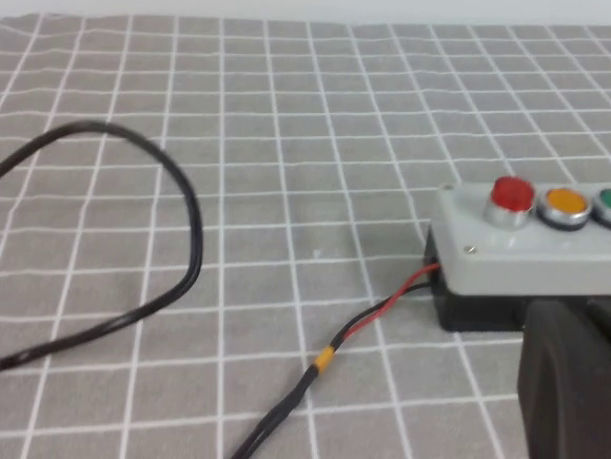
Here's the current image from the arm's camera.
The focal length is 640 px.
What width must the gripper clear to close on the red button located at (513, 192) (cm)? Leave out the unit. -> 2.3
